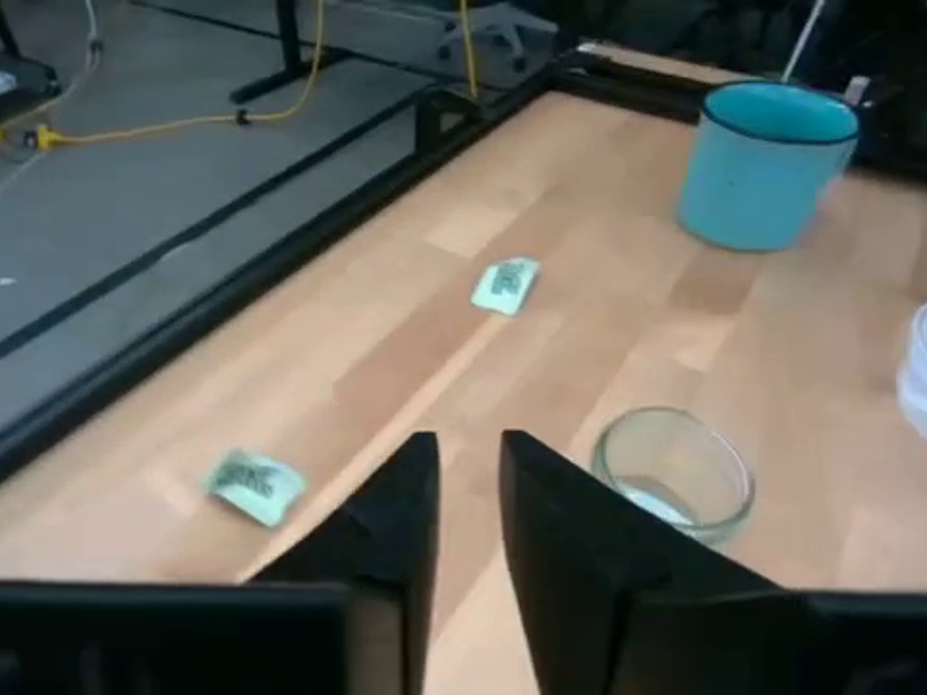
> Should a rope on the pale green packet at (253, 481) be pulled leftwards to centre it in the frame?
No
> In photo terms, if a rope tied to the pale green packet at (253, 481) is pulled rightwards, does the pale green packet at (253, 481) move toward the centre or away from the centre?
Toward the centre
